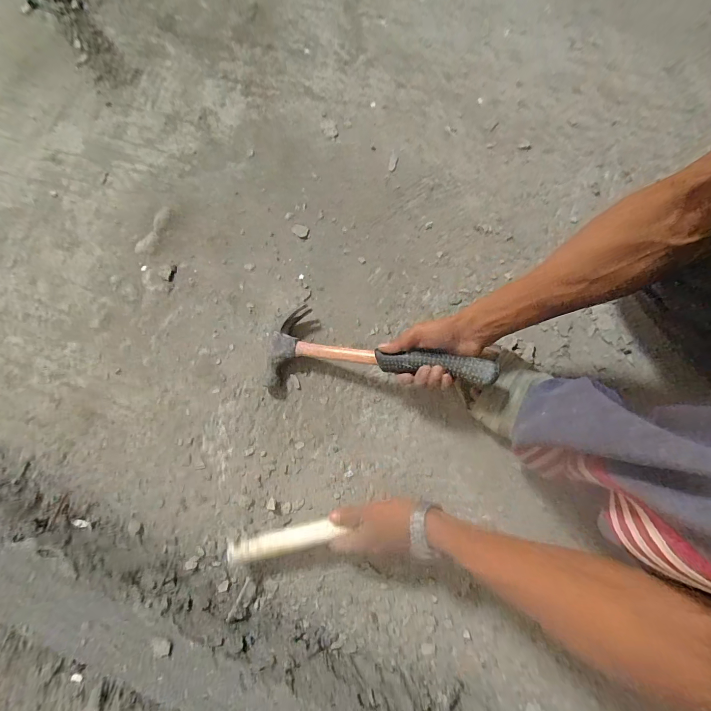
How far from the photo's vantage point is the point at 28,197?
0.62 metres

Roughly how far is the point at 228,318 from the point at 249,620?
42.1 cm

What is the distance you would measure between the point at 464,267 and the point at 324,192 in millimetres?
276

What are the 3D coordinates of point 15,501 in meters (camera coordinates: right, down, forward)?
(-0.471, 0.202, 0.477)

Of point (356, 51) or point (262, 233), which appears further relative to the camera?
point (356, 51)

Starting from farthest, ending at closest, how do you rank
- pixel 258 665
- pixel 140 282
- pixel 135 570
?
pixel 140 282, pixel 135 570, pixel 258 665

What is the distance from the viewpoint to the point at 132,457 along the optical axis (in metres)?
0.51

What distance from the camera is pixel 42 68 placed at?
68.0 cm

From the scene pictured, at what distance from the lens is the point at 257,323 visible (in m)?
0.55

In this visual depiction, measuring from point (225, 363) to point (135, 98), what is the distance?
0.57 metres

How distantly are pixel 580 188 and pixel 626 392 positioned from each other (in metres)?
0.35

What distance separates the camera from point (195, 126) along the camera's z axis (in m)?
0.64

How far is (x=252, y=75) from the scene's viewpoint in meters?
0.67

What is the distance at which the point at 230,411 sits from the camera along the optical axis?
0.52 metres

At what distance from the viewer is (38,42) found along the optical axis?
703 mm

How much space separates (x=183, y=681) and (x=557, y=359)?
629mm

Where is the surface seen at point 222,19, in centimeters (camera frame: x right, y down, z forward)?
(-25.9, -65.3, 66.8)

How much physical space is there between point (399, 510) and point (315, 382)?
0.22m

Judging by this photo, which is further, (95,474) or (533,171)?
(533,171)

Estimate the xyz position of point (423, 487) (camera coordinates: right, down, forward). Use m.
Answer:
(0.096, 0.187, 0.487)

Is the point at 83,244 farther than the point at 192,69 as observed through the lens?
No

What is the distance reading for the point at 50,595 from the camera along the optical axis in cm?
41.4

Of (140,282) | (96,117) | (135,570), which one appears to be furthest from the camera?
(96,117)
